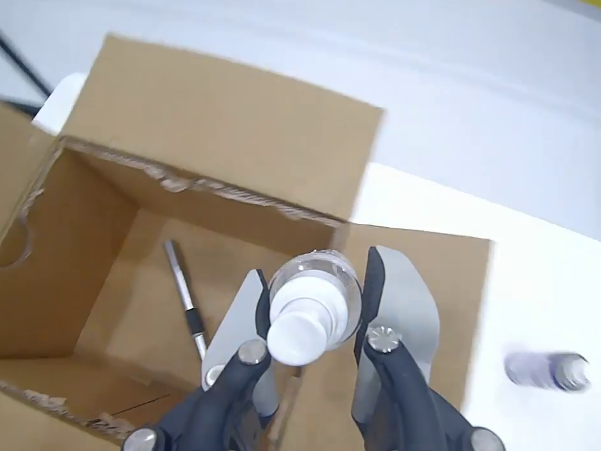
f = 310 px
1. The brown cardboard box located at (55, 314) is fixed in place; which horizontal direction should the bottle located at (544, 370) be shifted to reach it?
left
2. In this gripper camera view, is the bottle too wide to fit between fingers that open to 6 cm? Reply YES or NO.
NO
